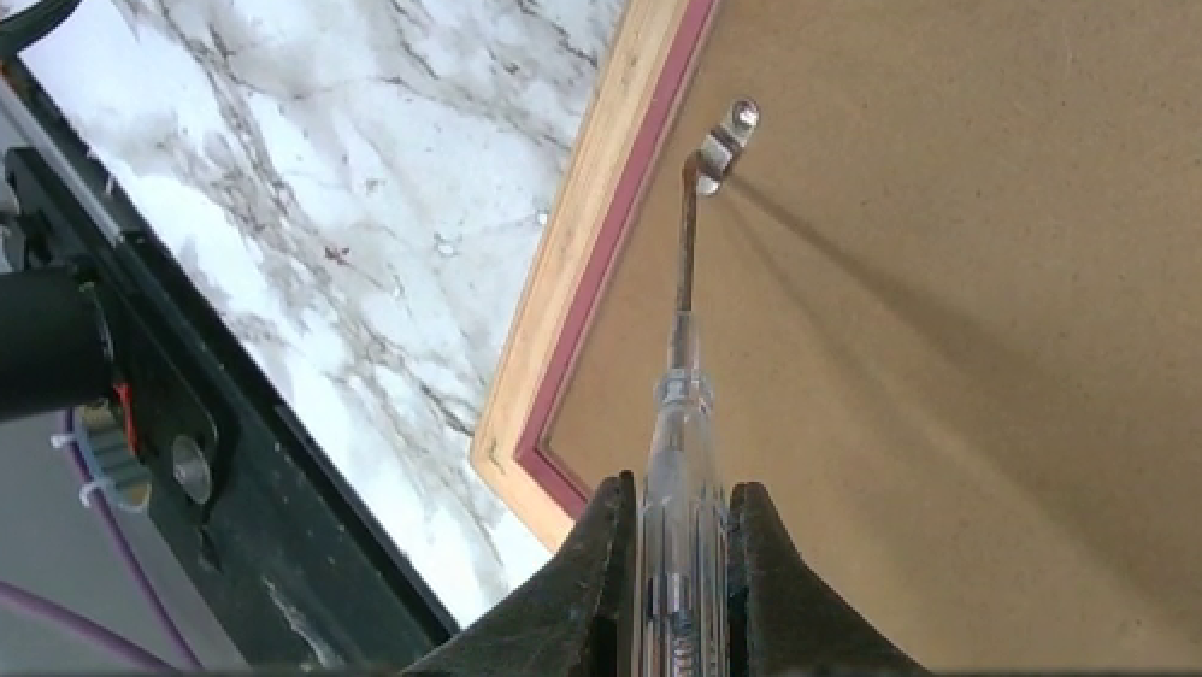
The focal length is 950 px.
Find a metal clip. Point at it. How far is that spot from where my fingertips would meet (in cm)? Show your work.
Where the fingertips would meet: at (700, 499), depth ≈ 14.9 cm
Metal clip: at (726, 140), depth ≈ 19.7 cm
Ahead = object depth - fingertip depth = 19.7 - 14.9 = 4.8 cm
Right of the fingertips ≈ 0.3 cm
Down from the fingertips ≈ -6.8 cm
Straight-line distance = √(ahead² + right² + down²) = √(4.8² + 0.3² + (-6.8)²) = 8.3 cm
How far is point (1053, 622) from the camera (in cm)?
18.0
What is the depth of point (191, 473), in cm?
39.7
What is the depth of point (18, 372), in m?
0.381
